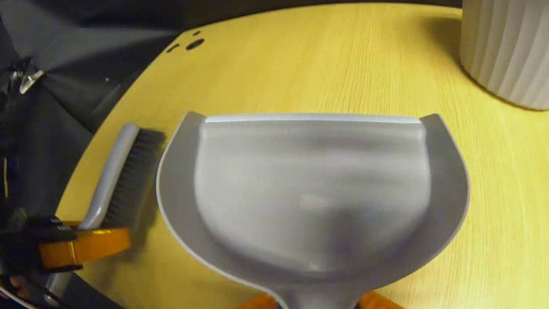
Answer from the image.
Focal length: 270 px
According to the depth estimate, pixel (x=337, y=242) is six inches from the camera.
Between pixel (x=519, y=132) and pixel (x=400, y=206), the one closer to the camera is pixel (x=400, y=206).
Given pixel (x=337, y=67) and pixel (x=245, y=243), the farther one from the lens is pixel (x=337, y=67).
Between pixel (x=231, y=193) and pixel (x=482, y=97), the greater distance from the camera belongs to pixel (x=482, y=97).
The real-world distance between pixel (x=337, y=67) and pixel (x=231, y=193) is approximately nine inches.
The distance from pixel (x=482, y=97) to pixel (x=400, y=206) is eight inches.
